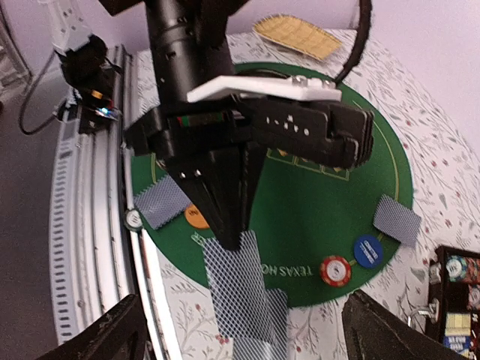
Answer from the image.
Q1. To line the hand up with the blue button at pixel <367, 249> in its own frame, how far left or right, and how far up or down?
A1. right: 17.7 centimeters and down: 13.9 centimeters

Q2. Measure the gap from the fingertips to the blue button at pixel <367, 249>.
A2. 29.2 centimeters

